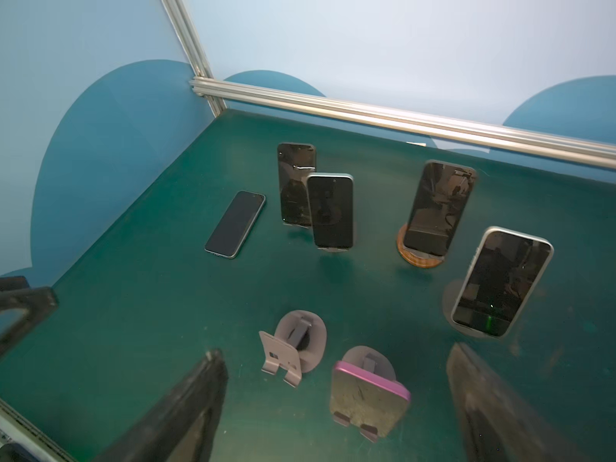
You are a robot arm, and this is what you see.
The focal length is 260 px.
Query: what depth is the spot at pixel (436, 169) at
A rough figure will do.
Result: Approximately 34 centimetres.
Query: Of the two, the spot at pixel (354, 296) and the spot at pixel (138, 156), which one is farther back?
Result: The spot at pixel (138, 156).
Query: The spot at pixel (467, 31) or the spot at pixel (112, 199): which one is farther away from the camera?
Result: The spot at pixel (112, 199).
